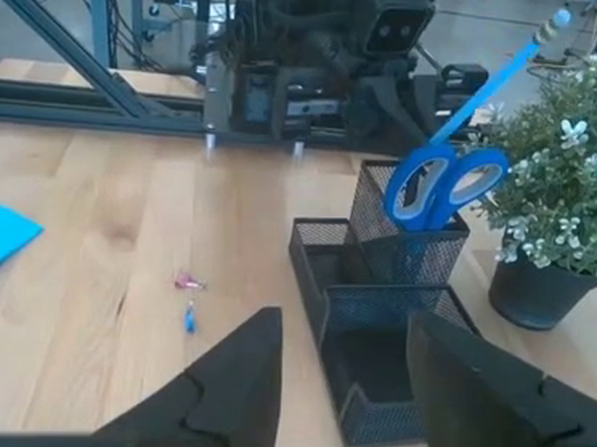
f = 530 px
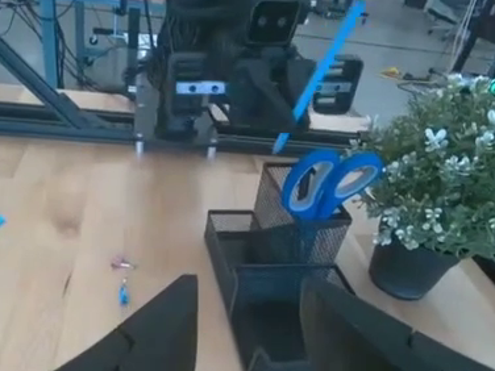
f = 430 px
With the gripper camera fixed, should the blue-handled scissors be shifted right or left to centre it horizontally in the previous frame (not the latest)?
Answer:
Left.
